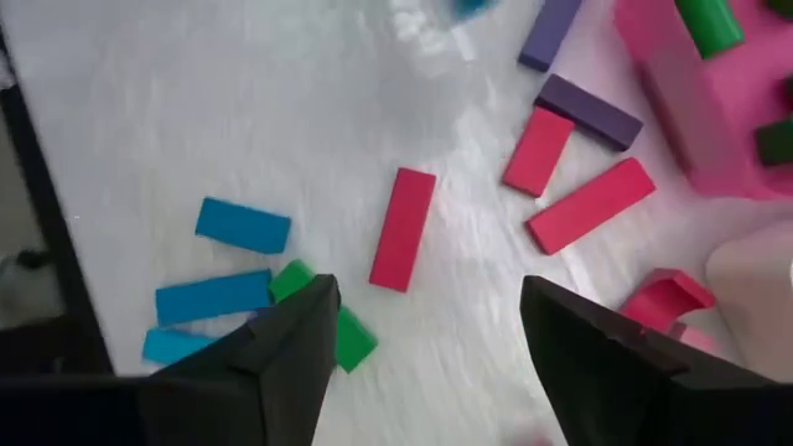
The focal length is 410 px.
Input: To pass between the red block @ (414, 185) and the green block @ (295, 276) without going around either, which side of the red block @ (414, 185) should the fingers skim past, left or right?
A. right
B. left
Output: B
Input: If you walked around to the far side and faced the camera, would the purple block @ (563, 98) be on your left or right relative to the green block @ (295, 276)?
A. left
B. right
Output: A
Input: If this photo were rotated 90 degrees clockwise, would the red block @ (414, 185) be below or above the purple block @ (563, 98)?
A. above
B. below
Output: A
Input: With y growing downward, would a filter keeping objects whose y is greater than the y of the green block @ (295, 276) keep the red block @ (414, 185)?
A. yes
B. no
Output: B
